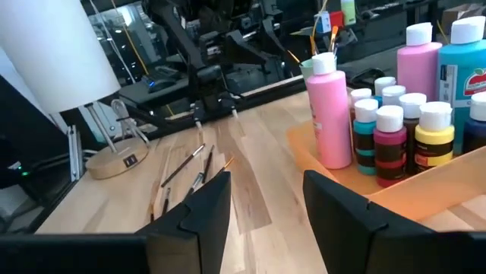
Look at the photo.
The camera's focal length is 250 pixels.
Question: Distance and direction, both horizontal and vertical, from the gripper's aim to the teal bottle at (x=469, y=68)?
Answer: 0.236 metres right, then 0.032 metres up

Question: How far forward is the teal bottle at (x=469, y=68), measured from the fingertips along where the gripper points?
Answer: ~0.185 metres

